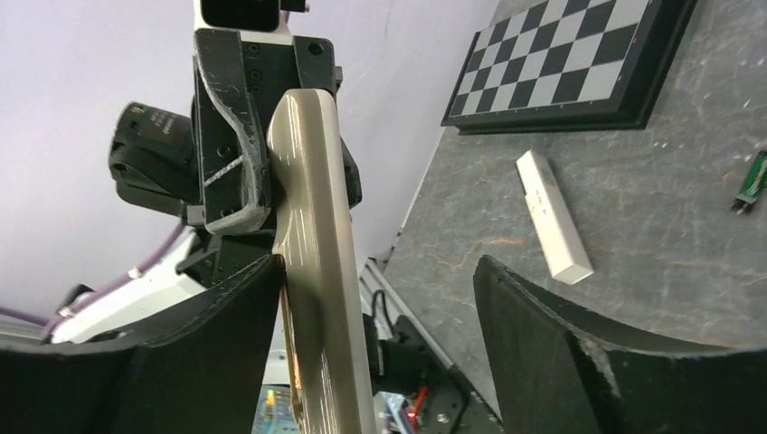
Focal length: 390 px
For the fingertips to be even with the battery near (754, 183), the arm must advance 10 cm.
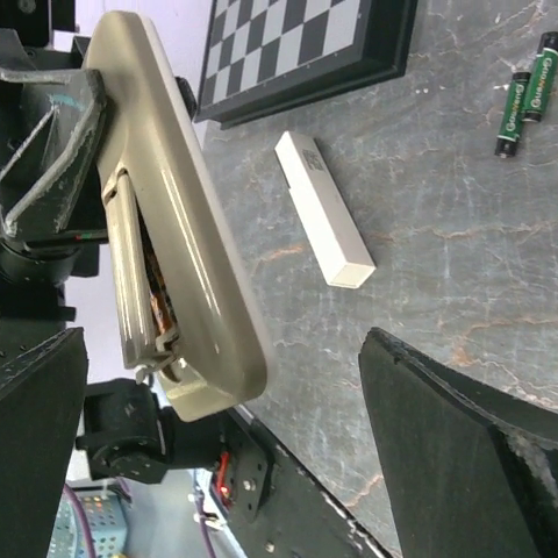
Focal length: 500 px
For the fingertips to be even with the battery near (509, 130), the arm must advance 15 cm.
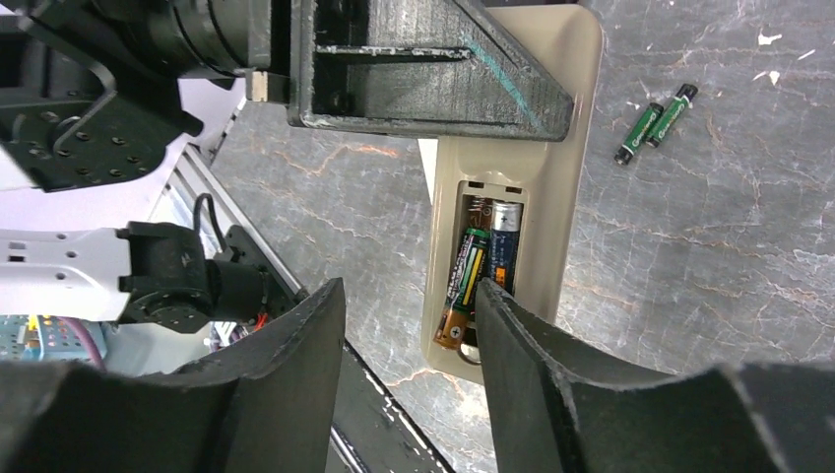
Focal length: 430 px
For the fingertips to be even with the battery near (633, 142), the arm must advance 14 cm.
